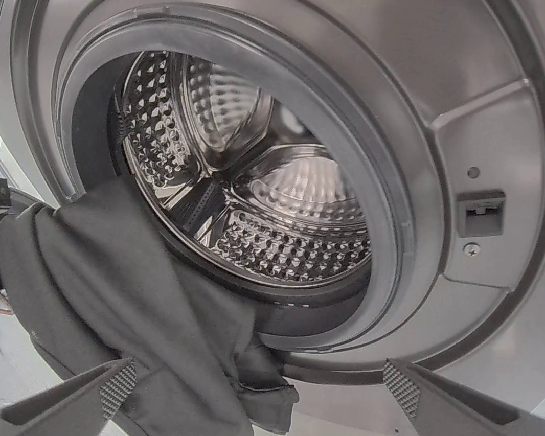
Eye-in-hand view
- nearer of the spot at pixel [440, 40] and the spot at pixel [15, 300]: The spot at pixel [440, 40]
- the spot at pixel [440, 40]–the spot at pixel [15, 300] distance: 10.7 inches
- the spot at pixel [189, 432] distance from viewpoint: 7.5 inches
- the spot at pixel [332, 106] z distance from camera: 4.1 inches
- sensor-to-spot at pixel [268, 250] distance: 20.3 inches
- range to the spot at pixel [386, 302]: 6.4 inches
